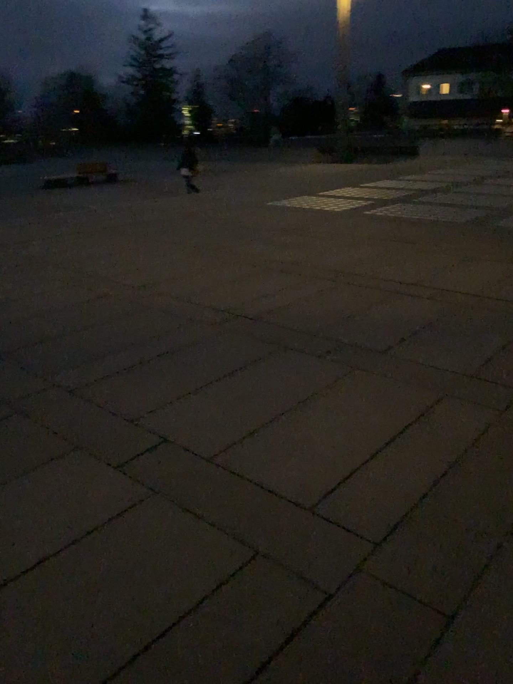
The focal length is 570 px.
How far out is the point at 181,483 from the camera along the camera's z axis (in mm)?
3170

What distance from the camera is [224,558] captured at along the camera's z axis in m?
2.61

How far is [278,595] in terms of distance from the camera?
240 centimetres

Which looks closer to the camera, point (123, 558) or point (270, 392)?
point (123, 558)

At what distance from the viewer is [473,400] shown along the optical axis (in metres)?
4.00

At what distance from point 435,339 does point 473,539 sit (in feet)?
8.34

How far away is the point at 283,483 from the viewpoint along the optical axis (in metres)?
3.15

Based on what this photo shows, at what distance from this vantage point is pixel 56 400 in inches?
163

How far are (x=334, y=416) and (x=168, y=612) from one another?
185 cm

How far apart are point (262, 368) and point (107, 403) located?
125cm

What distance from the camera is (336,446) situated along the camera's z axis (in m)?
3.50

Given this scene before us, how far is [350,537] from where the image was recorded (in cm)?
273

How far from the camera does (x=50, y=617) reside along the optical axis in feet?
7.62

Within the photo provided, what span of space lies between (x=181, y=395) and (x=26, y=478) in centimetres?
127

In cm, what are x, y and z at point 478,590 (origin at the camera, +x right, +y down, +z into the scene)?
(94, 108, 239)

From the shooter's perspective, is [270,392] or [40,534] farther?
[270,392]

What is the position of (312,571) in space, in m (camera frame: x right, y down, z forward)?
(0.25, 1.05, 2.52)

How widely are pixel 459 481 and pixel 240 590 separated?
4.62 ft

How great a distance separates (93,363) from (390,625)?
3267mm

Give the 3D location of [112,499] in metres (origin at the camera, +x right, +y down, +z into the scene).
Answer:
(-0.76, 0.88, 3.04)
